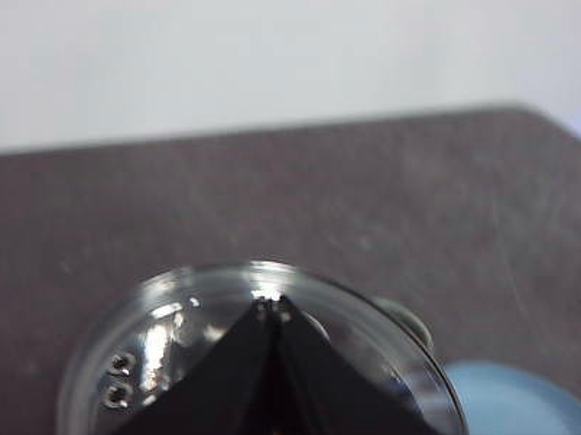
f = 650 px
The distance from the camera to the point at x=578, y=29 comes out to 1.155 m.
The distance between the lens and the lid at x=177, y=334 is 0.447 m.
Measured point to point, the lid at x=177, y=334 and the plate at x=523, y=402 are 0.348 m apart.
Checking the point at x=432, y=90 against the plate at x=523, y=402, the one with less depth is the plate at x=523, y=402.
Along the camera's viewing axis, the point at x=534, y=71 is 1.175 m out.
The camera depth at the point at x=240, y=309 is 0.467 m.
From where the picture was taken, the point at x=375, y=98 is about 1.049 m away.
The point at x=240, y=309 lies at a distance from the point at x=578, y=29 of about 0.960 m.
